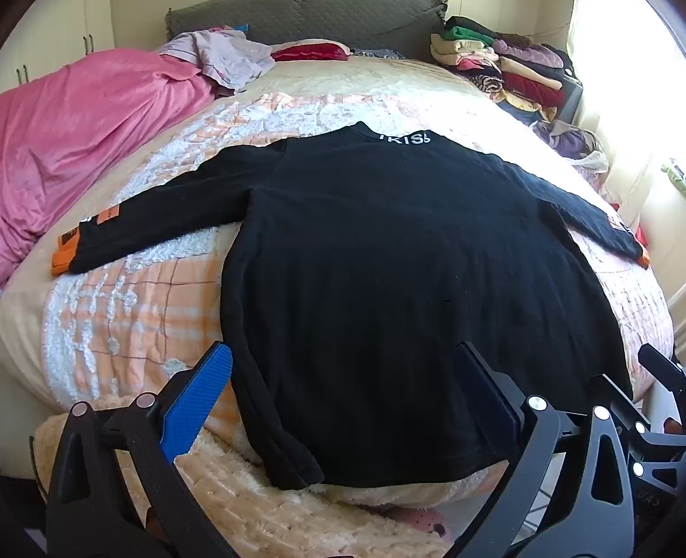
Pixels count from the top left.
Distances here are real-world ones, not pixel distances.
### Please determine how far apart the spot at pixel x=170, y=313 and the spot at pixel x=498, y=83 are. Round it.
Looks like 186 centimetres.

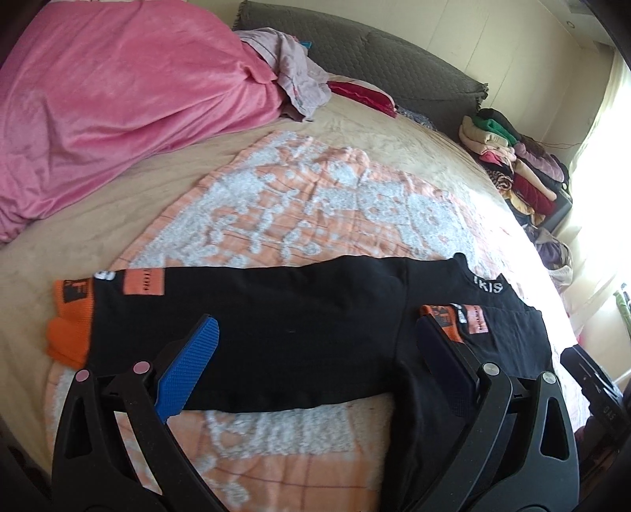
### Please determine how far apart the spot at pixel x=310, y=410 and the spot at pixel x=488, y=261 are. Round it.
Looks like 46 centimetres.

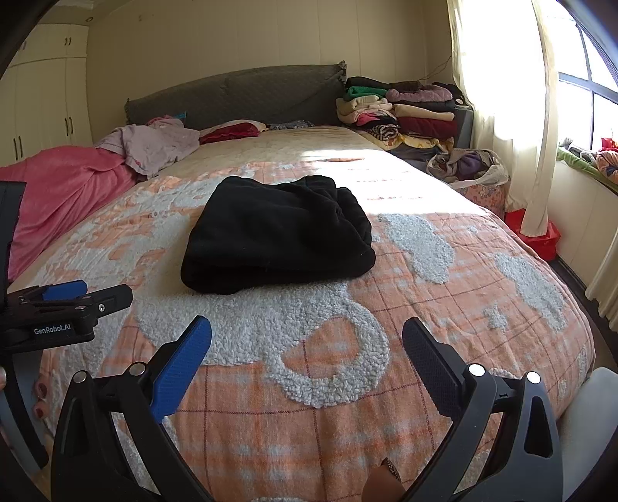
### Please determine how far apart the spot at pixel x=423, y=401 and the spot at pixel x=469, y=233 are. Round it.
Looks like 28 centimetres.

